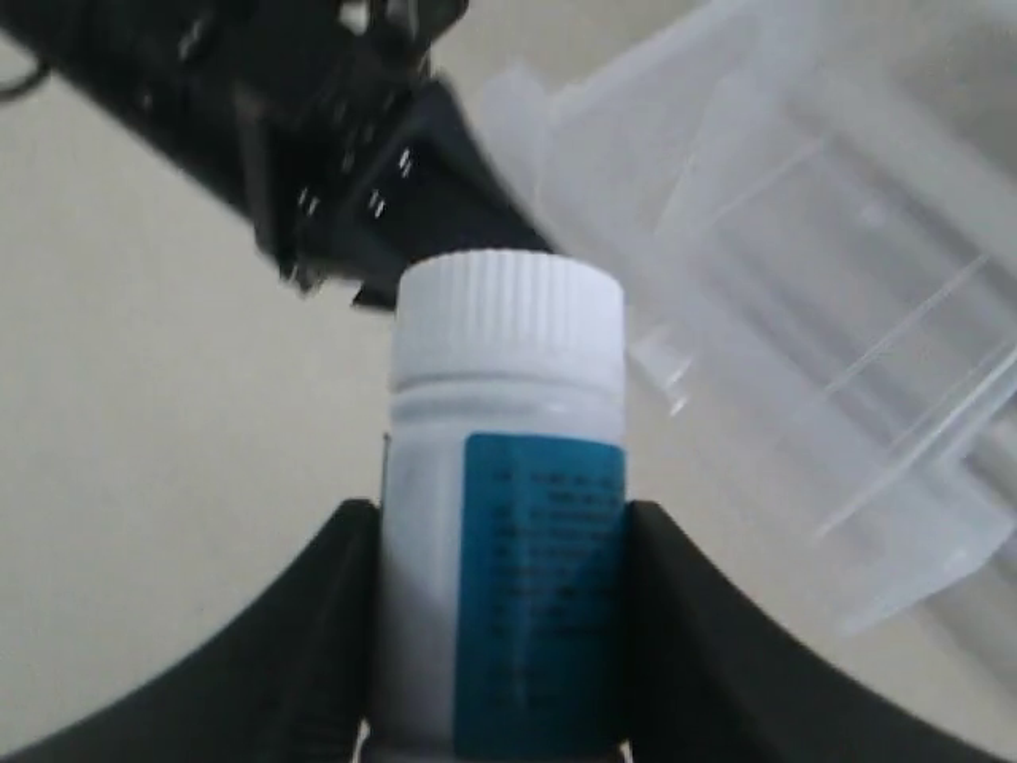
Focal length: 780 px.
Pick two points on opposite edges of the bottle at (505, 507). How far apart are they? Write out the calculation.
Real span: about 3.3 cm
Edge pixels: (384, 506), (623, 508)
Span in pixels = sqrt((623 - 384)^2 + (508 - 506)^2) = 239 px
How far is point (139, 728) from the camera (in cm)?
6.3
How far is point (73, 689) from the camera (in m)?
0.306
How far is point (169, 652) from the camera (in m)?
0.316
